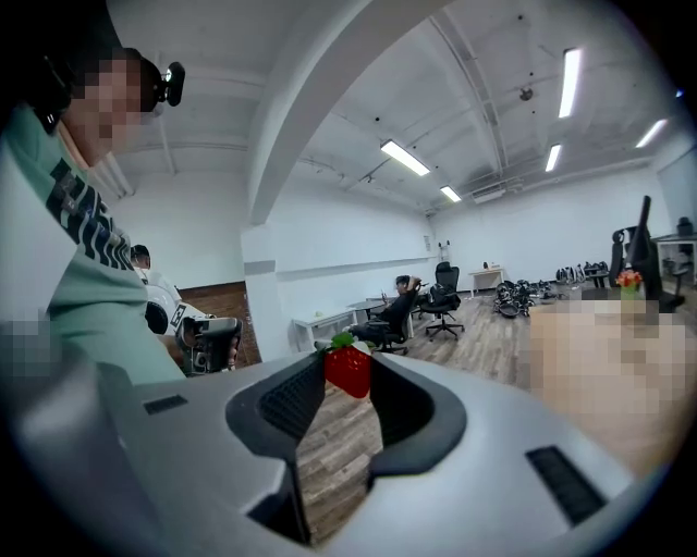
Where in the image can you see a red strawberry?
(349, 373)

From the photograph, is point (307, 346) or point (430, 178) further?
point (430, 178)

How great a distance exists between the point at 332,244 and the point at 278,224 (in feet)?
3.320

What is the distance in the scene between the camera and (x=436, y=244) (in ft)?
18.732

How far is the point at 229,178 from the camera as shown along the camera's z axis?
6.358 ft

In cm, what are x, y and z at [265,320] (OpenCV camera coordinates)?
(-113.4, 61.9, 205.4)

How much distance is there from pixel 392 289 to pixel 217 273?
347.6 centimetres

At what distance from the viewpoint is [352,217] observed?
3.328 metres

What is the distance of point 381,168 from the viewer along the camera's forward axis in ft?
9.962

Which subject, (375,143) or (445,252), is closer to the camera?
(375,143)

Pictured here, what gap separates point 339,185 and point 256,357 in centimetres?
344.2

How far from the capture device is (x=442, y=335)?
2437 mm

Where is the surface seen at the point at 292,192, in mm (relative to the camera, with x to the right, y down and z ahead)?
(-962, -1418, 2561)

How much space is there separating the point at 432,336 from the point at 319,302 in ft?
6.408

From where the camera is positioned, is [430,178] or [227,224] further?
[430,178]

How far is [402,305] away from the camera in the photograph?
1928mm

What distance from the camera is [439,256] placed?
18.588ft

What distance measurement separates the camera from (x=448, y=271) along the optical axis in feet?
8.339
